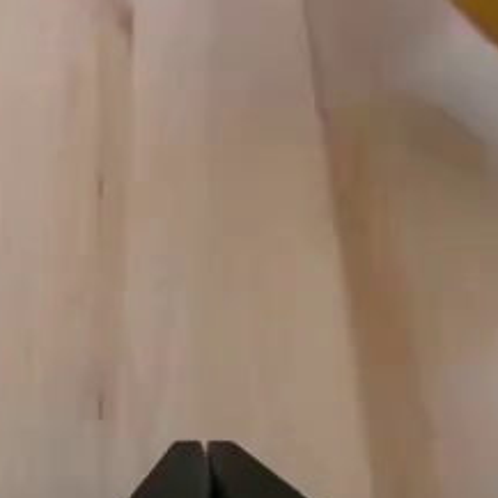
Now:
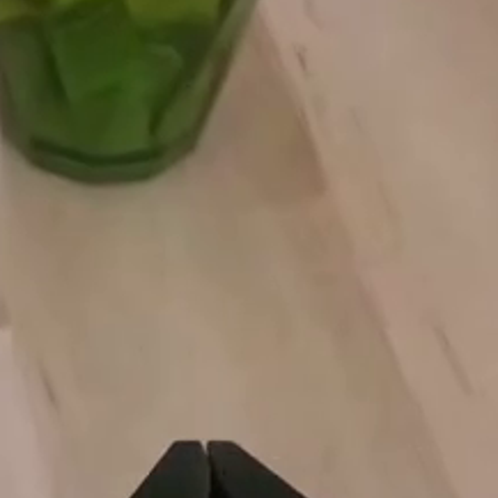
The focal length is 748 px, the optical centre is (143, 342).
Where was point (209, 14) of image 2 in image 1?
out of view
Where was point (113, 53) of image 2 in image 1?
out of view
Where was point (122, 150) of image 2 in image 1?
out of view
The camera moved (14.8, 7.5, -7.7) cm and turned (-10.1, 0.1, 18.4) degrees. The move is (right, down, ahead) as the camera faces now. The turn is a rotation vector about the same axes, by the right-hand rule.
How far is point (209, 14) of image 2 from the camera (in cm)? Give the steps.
Same point in image 1: out of view, so can't triangulate
Depth by eye ≈ 15.2 cm
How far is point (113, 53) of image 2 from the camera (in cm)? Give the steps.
Same point in image 1: out of view, so can't triangulate
Depth by eye ≈ 15.5 cm
